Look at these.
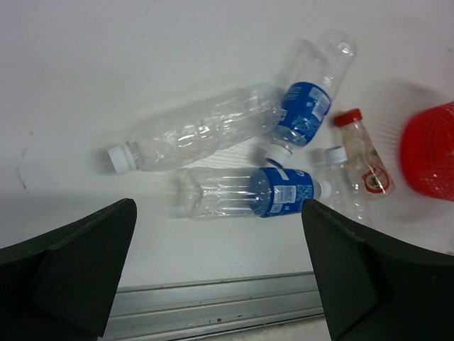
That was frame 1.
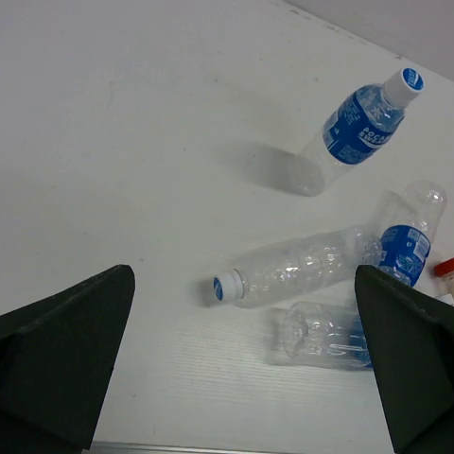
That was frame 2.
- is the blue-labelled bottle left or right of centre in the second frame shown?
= right
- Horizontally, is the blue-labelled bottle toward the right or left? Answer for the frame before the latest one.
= right
